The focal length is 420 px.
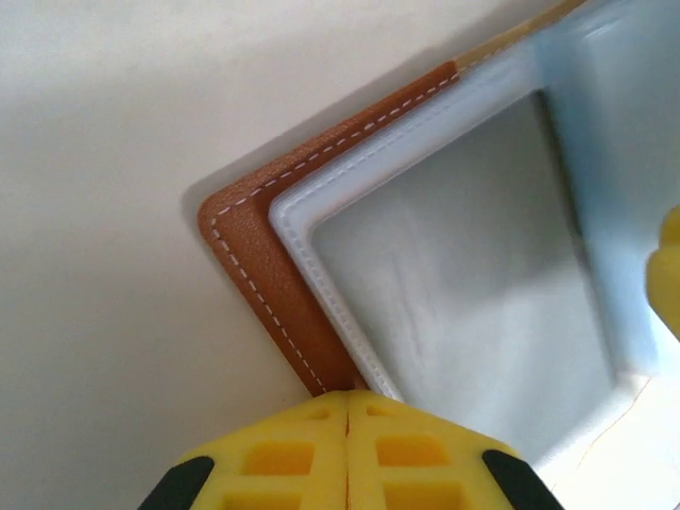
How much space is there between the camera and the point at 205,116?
0.223 feet

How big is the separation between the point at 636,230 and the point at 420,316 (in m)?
0.07

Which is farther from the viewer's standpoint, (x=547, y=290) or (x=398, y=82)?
(x=547, y=290)

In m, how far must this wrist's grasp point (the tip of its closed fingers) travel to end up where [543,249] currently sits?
0.07

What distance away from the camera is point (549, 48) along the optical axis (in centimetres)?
9.3

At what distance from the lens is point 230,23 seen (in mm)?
66

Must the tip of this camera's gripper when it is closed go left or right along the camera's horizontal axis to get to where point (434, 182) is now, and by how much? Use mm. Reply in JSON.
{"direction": "right", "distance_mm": 18}

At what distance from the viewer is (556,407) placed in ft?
0.42

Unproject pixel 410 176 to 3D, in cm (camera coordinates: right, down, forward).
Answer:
(1.4, -1.6, 8.6)

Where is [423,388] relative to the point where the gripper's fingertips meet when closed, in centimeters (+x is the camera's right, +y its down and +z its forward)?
(1.8, -0.3, 0.5)

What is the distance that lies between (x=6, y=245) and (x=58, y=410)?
0.093ft

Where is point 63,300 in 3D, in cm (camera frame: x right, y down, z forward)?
(-4.4, 0.7, 6.5)

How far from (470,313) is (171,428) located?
6.9 cm

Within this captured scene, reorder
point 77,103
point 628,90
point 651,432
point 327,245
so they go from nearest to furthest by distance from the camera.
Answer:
point 77,103 < point 327,245 < point 628,90 < point 651,432

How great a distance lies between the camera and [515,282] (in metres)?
0.11

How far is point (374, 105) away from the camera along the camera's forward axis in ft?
0.26

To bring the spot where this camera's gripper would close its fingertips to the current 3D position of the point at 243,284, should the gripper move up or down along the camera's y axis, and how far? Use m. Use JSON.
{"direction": "up", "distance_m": 0.029}

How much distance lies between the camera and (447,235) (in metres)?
0.09

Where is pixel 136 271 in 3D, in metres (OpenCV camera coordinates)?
(-0.034, 0.003, 0.069)

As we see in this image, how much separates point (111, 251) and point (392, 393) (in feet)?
0.21

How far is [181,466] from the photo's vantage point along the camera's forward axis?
0.06 metres

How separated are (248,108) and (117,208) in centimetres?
2.7

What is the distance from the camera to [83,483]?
0.239 feet

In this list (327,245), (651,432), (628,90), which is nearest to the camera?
(327,245)

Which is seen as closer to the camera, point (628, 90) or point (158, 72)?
point (158, 72)

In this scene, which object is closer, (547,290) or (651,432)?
(547,290)
